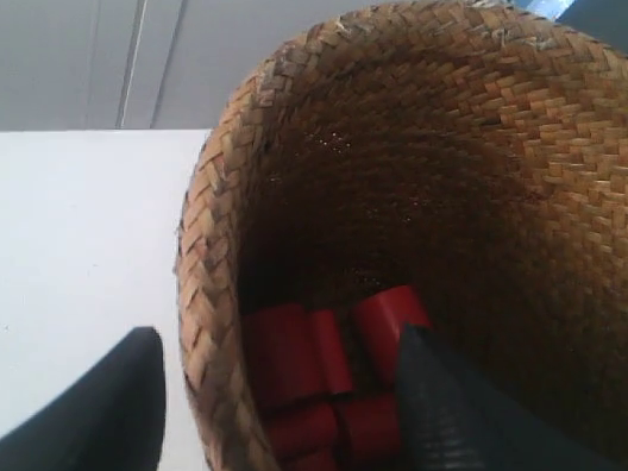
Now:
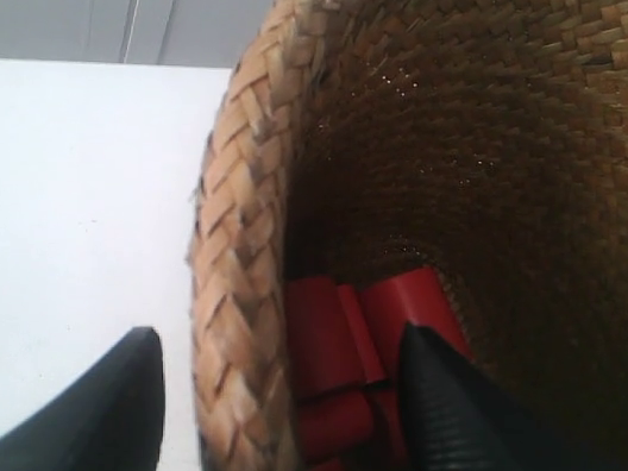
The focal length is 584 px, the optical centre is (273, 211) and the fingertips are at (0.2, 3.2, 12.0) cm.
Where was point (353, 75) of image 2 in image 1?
[294, 142]
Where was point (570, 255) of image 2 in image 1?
[497, 278]
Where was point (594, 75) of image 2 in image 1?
[489, 133]
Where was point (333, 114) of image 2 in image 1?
[282, 170]
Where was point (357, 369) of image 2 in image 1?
[324, 383]
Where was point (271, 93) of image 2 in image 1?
[225, 164]
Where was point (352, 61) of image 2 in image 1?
[290, 133]
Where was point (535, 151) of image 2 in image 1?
[457, 193]
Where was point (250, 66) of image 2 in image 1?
[211, 146]
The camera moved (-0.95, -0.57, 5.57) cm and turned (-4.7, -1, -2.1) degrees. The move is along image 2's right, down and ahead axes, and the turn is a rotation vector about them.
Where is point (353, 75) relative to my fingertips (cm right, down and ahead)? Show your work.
Match in image 1: (294, 142)
Lens distortion: small
Without the rotation = (294, 142) rotated by (4.7, 1, 2.1) degrees = (308, 94)
Parallax in x = 308 − 353 = -45 px
Pixels from centre = 308 − 273 = 35 px
Depth = (focal length × move right − pixels from centre × move ahead) / parallax = (584 × (-0.95) − 35 × 5.57) / (-45) = (-554.8 − 194.95) / (-45) = -749.75 / (-45) = 16.7 cm
Right of the camera = (x − centre x) × depth / focal length = (353 − 273) × 16.7 / 584 = 2.3 cm
Down from the camera = (y − centre y) × depth / focal length = (75 − 211) × 16.7 / 584 = -3.9 cm
Offset = (right, down, depth) − fingertips = (2.3, -3.9, 16.7) − (0.2, 3.2, 12.0) = (2.1, -7.1, 4.7) cm
Would closing now pinch that exact spot? no
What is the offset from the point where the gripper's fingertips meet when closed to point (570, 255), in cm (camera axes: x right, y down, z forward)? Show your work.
Match in image 1: (497, 278)
Lens distortion: small
Without the rotation = (497, 278) rotated by (4.7, 1, 2.1) degrees = (506, 238)
Parallax in x = 506 − 570 = -64 px
Pixels from centre = 506 − 273 = 233 px
Depth = (focal length × move right − pixels from centre × move ahead) / parallax = (584 × (-0.95) − 233 × 5.57) / (-64) = (-554.8 − 1297.81) / (-64) = -1852.61 / (-64) = 28.9 cm
Right of the camera ≈ 14.5 cm
Down from the camera ≈ 2.2 cm
Offset = (right, down, depth) − fingertips = (14.5, 2.2, 28.9) − (0.2, 3.2, 12.0) = (14.3, -1.0, 16.9) cm
Would closing now pinch that exact spot? no
